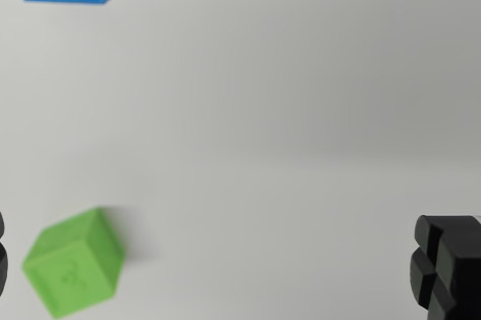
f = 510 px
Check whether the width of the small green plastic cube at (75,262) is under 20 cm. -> yes
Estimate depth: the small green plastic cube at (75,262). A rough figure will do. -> Estimated at 40 cm.
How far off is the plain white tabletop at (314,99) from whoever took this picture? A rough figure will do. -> Somewhere near 42 cm.
